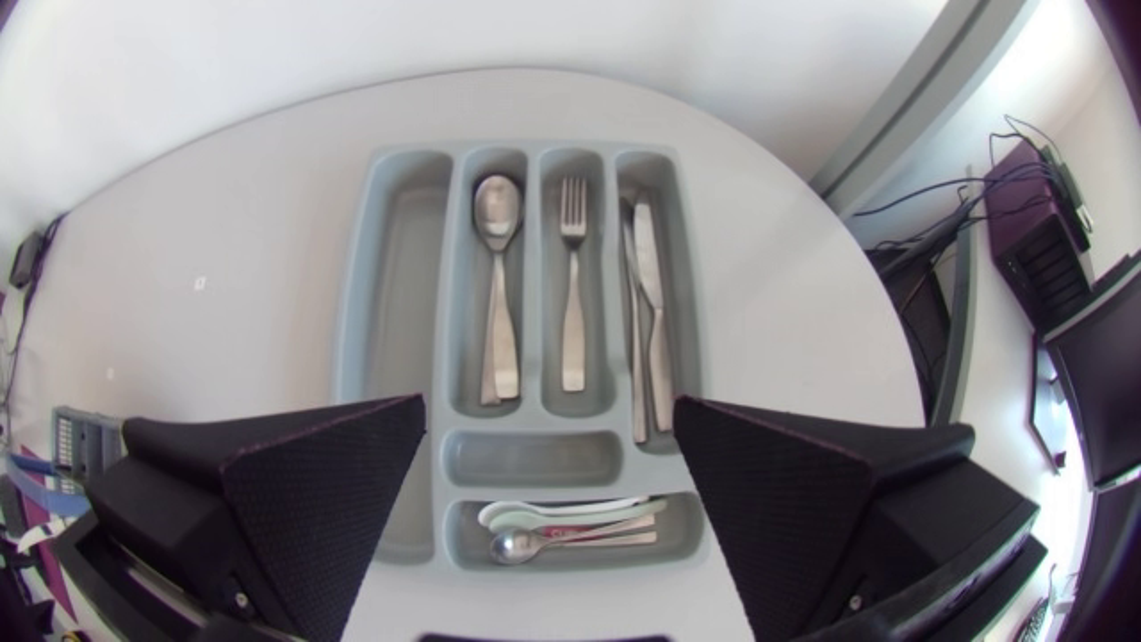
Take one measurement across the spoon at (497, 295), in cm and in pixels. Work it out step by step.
Physical span ≈ 18.2 cm
Edge pixels: (497, 175), (497, 402)
Span in the image = 402 - 175 = 227 px
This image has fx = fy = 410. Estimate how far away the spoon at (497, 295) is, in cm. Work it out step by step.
Distance from the camera = focal length · physical span / span in the image = 410 · 18.2 / 227 = 32.9 cm
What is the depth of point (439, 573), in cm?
26.4
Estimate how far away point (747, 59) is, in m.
0.474
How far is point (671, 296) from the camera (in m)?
0.333
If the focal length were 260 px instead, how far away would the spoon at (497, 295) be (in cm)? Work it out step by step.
Distance from the camera = focal length · physical span / span in the image = 260 · 18.2 / 227 = 20.8 cm
